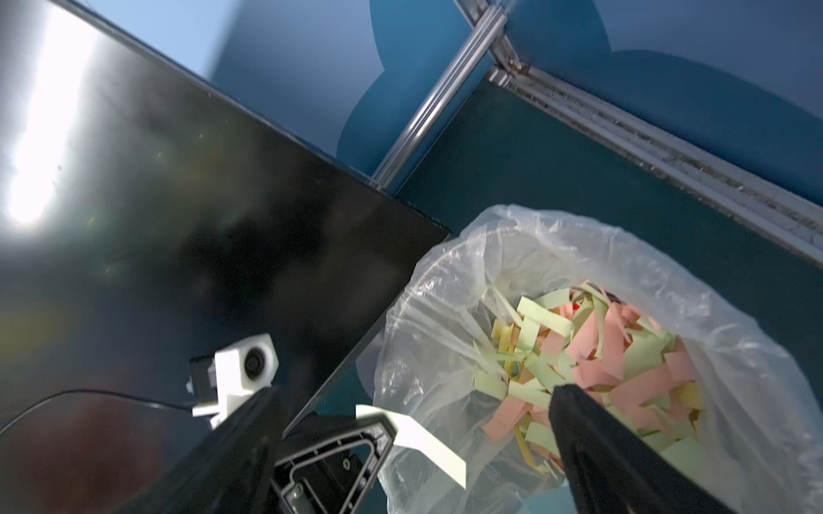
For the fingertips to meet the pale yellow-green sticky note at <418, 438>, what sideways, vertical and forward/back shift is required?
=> Right by 0.004 m; down by 0.099 m; forward by 0.051 m.
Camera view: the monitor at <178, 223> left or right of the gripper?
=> Left.
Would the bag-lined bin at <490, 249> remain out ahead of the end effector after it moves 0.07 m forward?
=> Yes.
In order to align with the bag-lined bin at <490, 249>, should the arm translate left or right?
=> Right.
